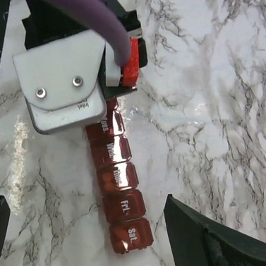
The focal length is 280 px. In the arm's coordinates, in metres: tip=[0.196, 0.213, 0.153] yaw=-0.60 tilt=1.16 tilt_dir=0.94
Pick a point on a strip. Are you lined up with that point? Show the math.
Strip: pixel (124, 206)
Spot straight below the gripper: (81, 229)
Error right in the picture: about 0.041 m
Error up in the picture: about 0.020 m
Picture right, in the arm's axes = (cos(yaw), sin(yaw)) = (cos(-0.60), sin(-0.60)) = (0.825, -0.565)
Picture up, in the arm's axes = (-sin(yaw), cos(yaw)) = (0.565, 0.825)
Move = error right * picture right + error up * picture up = 0.041 * (0.825, -0.565) + 0.020 * (0.565, 0.825) = (0.045, -0.007) m
New position = tip + move = (0.196, 0.213) + (0.045, -0.007) = (0.241, 0.206) m
Length of the move = sqrt(0.045^2 + (-0.007)^2) = 0.046 m
Lined up (within 0.02 m)? 0.046 >= 0.02, so no
